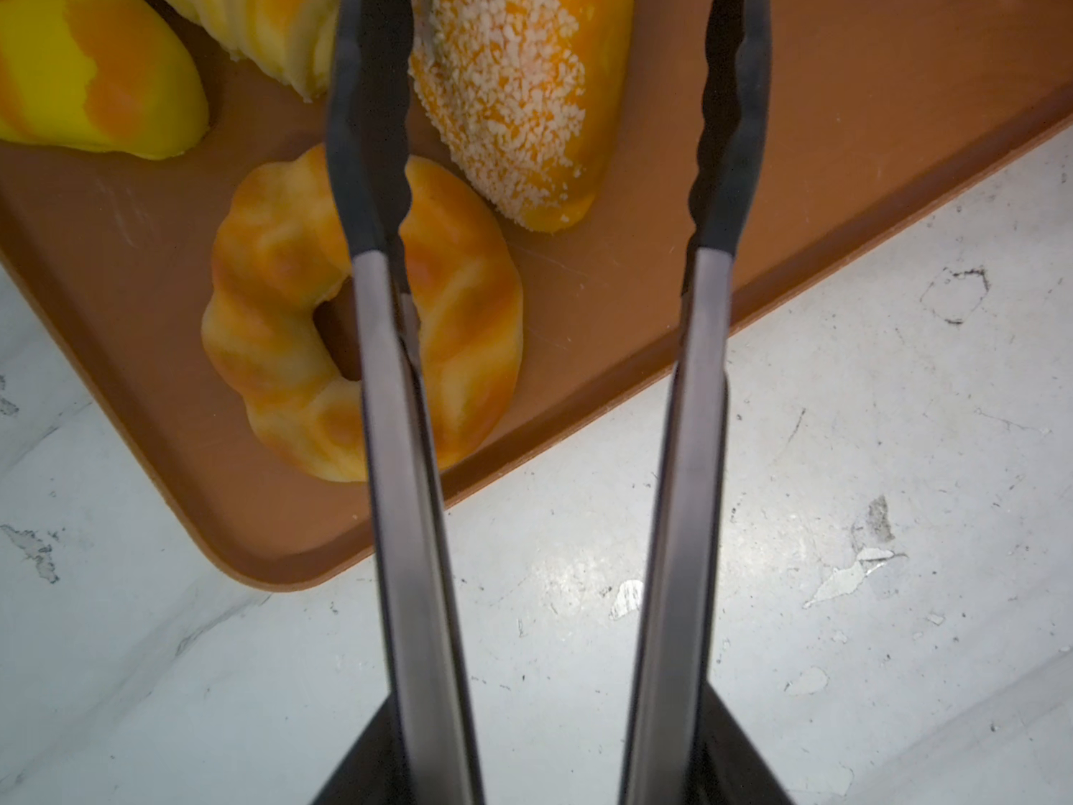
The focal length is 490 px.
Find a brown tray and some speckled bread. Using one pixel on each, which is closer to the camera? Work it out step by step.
Brown tray: at (924, 85), depth: about 16.6 cm
Speckled bread: at (517, 61), depth: about 12.4 cm
Comparison: 12.4 < 16.6
Closer to the camera: speckled bread
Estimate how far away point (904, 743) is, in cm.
20.9
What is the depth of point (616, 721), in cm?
20.8
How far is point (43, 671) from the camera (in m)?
0.206
